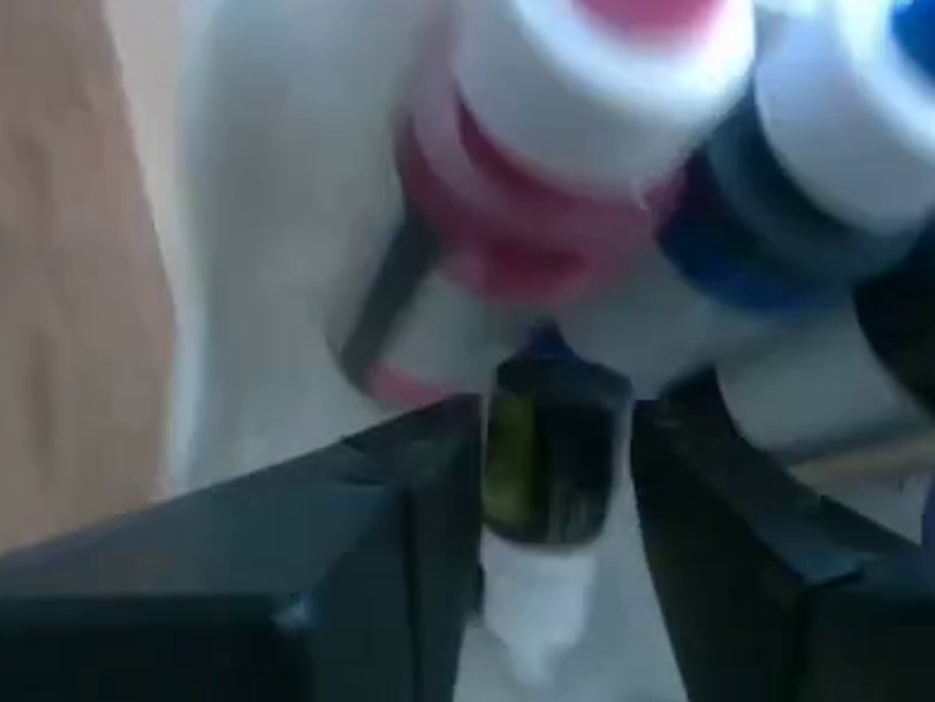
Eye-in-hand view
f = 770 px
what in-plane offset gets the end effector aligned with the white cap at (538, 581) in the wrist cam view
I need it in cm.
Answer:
Left: 0.3 cm, down: 2.8 cm
